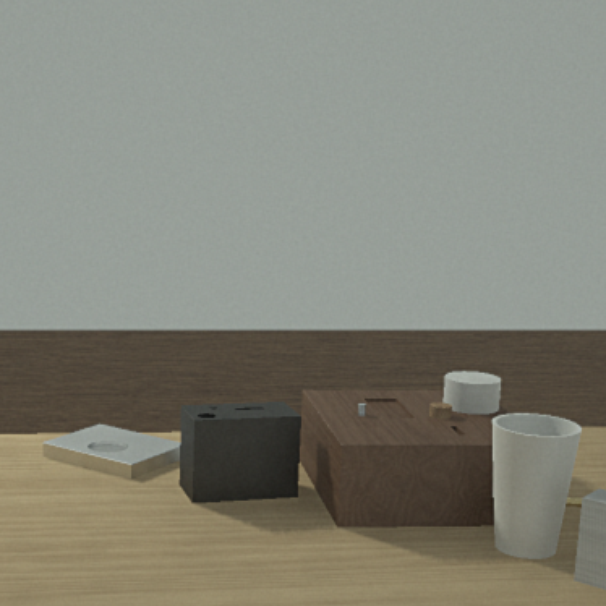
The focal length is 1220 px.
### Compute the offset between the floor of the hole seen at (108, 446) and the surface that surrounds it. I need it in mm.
4

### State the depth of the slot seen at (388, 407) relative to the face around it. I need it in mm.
4

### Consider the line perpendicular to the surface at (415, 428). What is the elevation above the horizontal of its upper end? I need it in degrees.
90

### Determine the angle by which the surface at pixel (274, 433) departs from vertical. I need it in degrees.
0

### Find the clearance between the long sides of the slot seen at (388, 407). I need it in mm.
32

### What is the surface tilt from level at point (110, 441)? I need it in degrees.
5

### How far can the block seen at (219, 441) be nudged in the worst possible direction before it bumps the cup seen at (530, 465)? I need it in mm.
179

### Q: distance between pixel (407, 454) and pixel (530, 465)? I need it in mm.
112

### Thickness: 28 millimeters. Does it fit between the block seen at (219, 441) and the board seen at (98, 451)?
Yes.

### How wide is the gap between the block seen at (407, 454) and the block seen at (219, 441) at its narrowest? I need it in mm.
21

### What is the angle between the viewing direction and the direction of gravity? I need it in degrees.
80

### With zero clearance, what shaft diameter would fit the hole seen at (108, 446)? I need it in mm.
40

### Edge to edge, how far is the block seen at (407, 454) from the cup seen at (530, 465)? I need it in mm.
19

